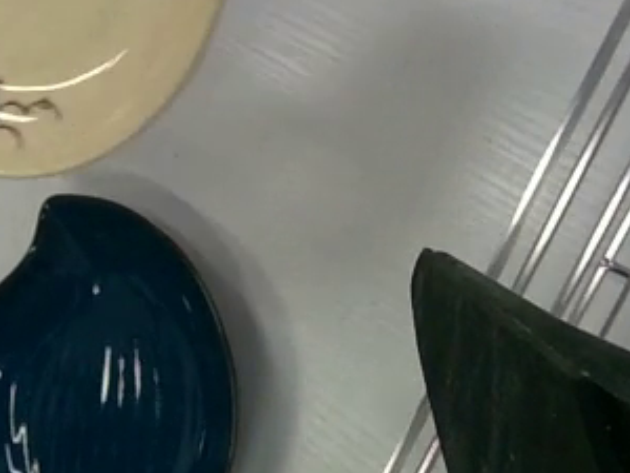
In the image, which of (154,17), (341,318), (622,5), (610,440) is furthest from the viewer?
(341,318)

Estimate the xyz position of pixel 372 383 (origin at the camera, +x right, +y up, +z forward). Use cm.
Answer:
(2.1, -5.7, 33.6)

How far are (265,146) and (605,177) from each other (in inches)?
5.37

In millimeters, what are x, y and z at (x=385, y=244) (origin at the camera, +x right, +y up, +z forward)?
(27, -3, 339)

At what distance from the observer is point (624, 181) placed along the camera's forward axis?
308 millimetres

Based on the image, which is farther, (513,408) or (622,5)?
(622,5)

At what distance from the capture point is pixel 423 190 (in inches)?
13.19

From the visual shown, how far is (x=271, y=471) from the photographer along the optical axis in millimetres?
348

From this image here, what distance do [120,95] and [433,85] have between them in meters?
0.153

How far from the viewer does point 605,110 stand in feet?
1.024

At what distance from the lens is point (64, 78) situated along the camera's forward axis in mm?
231

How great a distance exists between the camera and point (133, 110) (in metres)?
0.221

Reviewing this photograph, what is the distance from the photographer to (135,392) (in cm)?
35.1

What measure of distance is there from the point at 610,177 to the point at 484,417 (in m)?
0.213

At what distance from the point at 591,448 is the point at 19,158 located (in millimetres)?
181

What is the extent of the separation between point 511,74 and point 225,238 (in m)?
0.137

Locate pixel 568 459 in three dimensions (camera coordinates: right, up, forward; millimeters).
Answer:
(26, -23, 94)

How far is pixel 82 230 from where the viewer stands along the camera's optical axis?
0.362 meters

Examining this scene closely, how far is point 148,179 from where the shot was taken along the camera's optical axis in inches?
15.11

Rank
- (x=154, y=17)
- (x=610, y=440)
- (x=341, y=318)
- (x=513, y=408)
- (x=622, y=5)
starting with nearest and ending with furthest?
1. (x=610, y=440)
2. (x=513, y=408)
3. (x=154, y=17)
4. (x=622, y=5)
5. (x=341, y=318)

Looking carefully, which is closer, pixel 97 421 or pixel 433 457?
pixel 433 457

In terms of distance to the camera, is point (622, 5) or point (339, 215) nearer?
point (622, 5)

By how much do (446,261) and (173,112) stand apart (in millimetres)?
263
